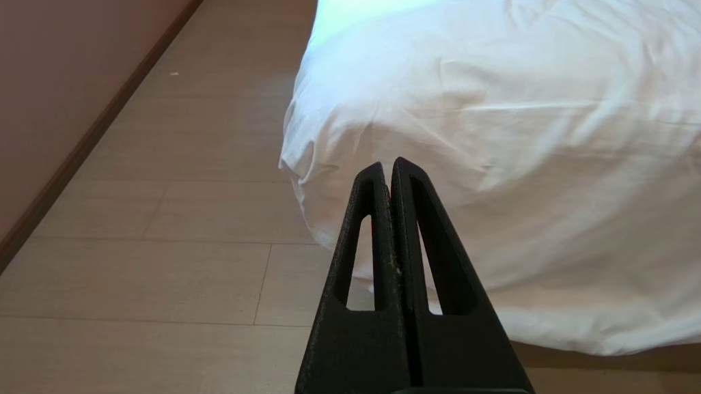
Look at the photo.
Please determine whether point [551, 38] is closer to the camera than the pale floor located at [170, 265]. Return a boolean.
true
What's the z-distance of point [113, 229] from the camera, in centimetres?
I'd estimate 103.0 centimetres.
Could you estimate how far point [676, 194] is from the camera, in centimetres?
39.2 centimetres, roughly.
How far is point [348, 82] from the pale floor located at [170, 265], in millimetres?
That's roughly 720 millimetres.
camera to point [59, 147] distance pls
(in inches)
I'd say 44.9 inches.
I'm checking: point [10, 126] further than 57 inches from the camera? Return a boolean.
false
